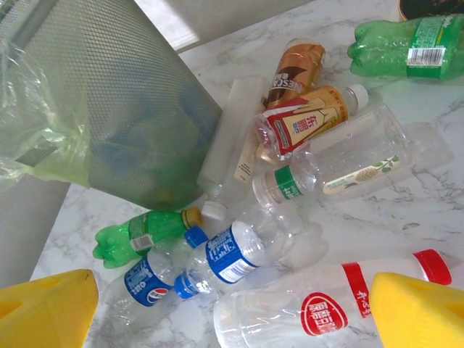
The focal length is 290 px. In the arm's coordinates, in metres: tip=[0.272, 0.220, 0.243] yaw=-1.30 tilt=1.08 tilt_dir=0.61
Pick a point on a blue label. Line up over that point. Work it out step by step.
Blue label: at (143, 286)
Spot straight below the gripper: (358, 324)
Offset right in the image ≈ -0.237 m
Offset up in the image ≈ 0.049 m
Image right, in the arm's axes = (cos(yaw), sin(yaw)) = (cos(-1.30), sin(-1.30)) = (0.267, -0.964)
Image up, in the arm's axes = (-sin(yaw), cos(yaw)) = (0.964, 0.267)
Move = offset right × image right + offset up × image up = -0.237 × (0.267, -0.964) + 0.049 × (0.964, 0.267) = (-0.016, 0.242) m
Target = tip + move = (0.272, 0.220) + (-0.016, 0.242) = (0.256, 0.462) m
Distance to move = √((-0.016)² + 0.242²) = 0.243 m
Lined up before the move (within 0.02 m)? 0.243 ≥ 0.02, so no
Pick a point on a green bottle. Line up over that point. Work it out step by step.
Green bottle: at (123, 243)
Spot straight below the gripper: (358, 324)
Offset right in the image ≈ -0.282 m
Offset up in the image ≈ 0.108 m
Image right, in the arm's axes = (cos(yaw), sin(yaw)) = (cos(-1.30), sin(-1.30)) = (0.267, -0.964)
Image up, in the arm's axes = (-sin(yaw), cos(yaw)) = (0.964, 0.267)
Move = offset right × image right + offset up × image up = -0.282 × (0.267, -0.964) + 0.108 × (0.964, 0.267) = (0.029, 0.301) m
Target = tip + move = (0.272, 0.220) + (0.029, 0.301) = (0.301, 0.521) m
Distance to move = √(0.029² + 0.301²) = 0.302 m
Lined up before the move (within 0.02 m)? 0.302 ≥ 0.02, so no
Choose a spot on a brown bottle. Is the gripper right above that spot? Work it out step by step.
Brown bottle: at (300, 65)
Spot straight below the gripper: (358, 324)
Offset right in the image ≈ -0.001 m
Offset up in the image ≈ 0.291 m
Image right, in the arm's axes = (cos(yaw), sin(yaw)) = (cos(-1.30), sin(-1.30)) = (0.267, -0.964)
Image up, in the arm's axes = (-sin(yaw), cos(yaw)) = (0.964, 0.267)
Move = offset right × image right + offset up × image up = -0.001 × (0.267, -0.964) + 0.291 × (0.964, 0.267) = (0.280, 0.079) m
Target = tip + move = (0.272, 0.220) + (0.280, 0.079) = (0.552, 0.299) m
Distance to move = √(0.280² + 0.079²) = 0.291 m
Lined up (within 0.02 m)? 0.291 ≥ 0.02, so no
